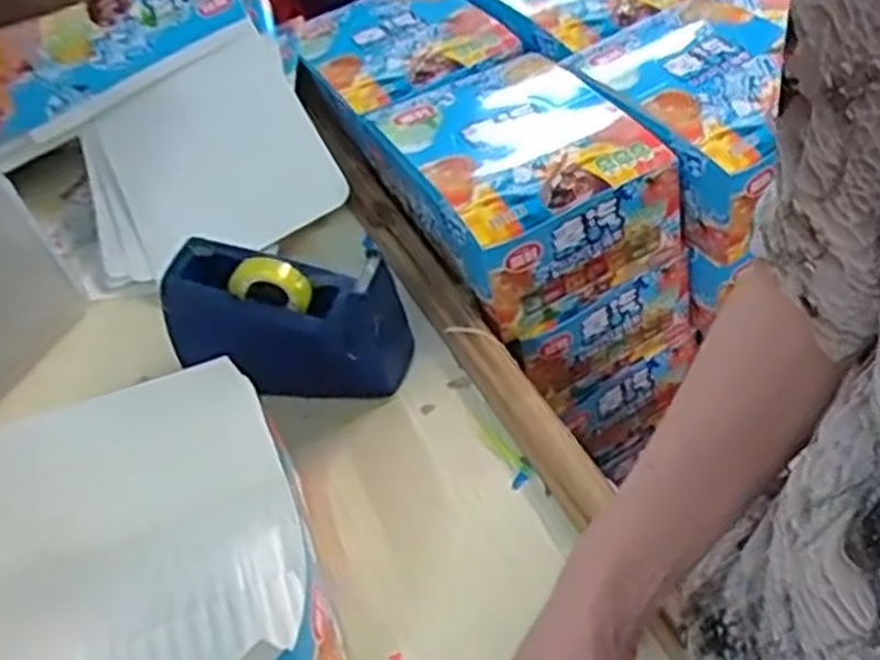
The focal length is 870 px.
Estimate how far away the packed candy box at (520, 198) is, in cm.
65.2
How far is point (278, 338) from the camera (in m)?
0.498
